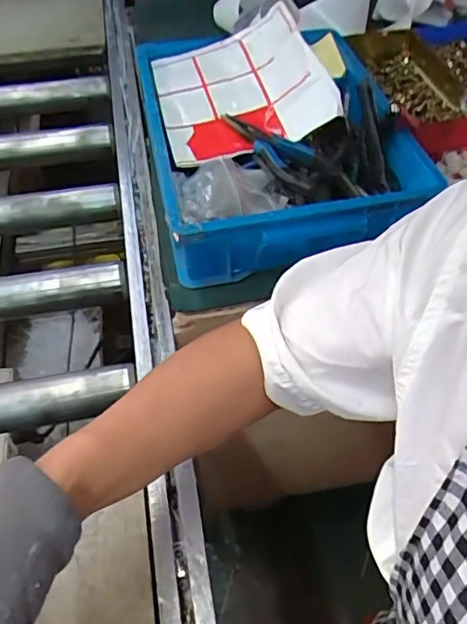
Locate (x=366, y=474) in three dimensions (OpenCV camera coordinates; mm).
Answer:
(239, 292, 981)

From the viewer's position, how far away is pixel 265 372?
40.9cm

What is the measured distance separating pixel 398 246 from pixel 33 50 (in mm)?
894

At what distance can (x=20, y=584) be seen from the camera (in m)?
0.26

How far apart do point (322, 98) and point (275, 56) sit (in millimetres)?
124

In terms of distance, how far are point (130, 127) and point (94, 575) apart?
61.1 cm

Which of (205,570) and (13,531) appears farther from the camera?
(205,570)

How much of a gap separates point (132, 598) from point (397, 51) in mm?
782

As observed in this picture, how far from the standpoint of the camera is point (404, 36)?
0.81 metres

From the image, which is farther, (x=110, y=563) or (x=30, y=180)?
(x=30, y=180)

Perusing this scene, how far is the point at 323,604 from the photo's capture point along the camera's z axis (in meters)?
1.07

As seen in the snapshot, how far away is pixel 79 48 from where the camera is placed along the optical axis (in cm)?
101.3

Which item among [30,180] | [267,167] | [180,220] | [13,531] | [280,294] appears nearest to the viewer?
[13,531]

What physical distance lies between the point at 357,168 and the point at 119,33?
0.62 metres

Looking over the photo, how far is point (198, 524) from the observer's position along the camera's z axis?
434 millimetres

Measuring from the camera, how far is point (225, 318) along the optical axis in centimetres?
55.3

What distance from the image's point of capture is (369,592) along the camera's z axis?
3.573 feet

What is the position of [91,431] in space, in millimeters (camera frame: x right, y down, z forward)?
(-86, 73, 331)

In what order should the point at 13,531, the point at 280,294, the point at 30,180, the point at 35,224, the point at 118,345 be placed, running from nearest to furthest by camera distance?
the point at 13,531, the point at 280,294, the point at 35,224, the point at 30,180, the point at 118,345

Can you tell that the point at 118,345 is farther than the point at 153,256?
Yes

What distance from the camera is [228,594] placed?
1.05m

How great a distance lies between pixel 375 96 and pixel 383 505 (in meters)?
0.42

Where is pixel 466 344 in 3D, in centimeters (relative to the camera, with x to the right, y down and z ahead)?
(12.8, 1.8, 30.2)
